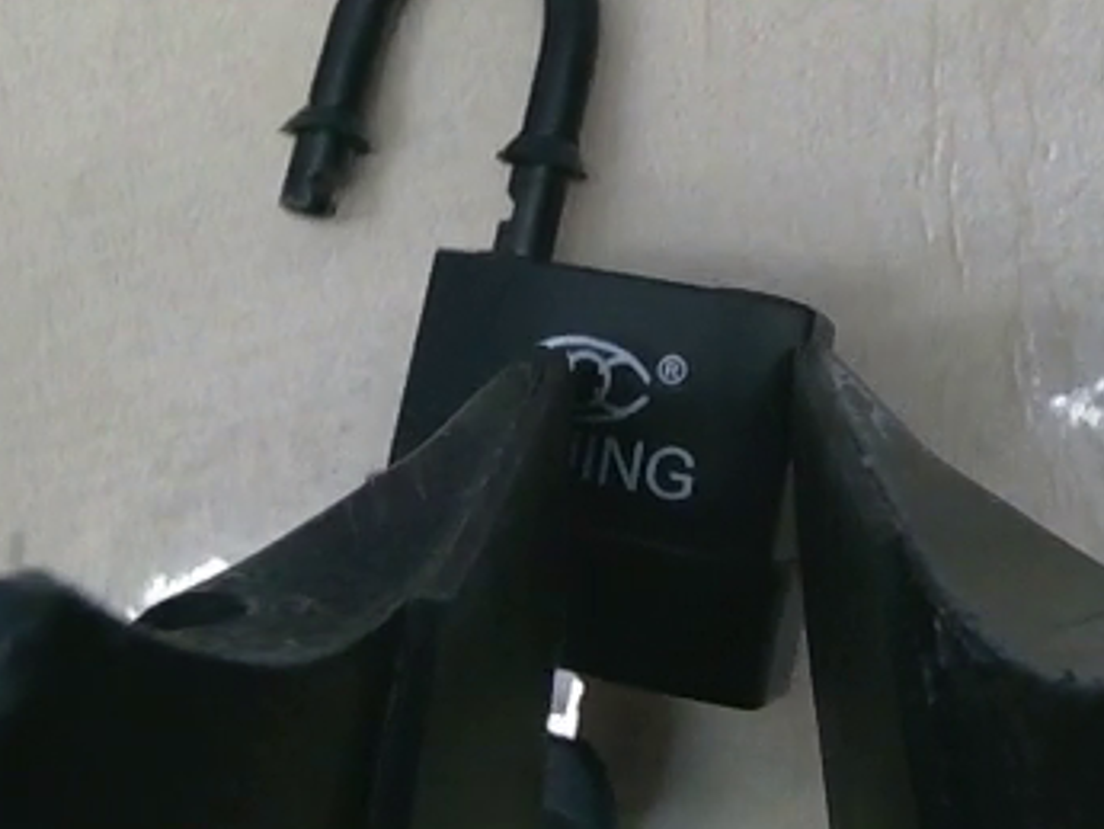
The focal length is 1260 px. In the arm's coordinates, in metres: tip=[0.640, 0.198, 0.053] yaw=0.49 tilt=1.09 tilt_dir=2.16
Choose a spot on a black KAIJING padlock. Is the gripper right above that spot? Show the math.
Black KAIJING padlock: at (680, 449)
Going straight down, the gripper lands at: (682, 378)
Gap right in the picture ≈ 0.000 m
Gap up in the picture ≈ -0.009 m
Picture right, in the arm's axes = (cos(yaw), sin(yaw)) = (cos(0.49), sin(0.49)) = (0.882, 0.471)
Picture up, in the arm's axes = (-sin(yaw), cos(yaw)) = (-0.471, 0.882)
Move = gap right * picture right + gap up * picture up = 0.000 * (0.882, 0.471) + (-0.009) * (-0.471, 0.882) = (0.004, -0.008) m
Target = tip + move = (0.640, 0.198) + (0.004, -0.008) = (0.644, 0.190) m
Distance to move = sqrt(0.004^2 + (-0.008)^2) = 0.009 m
Lined up (within 0.02 m)? 0.009 < 0.02, so yes
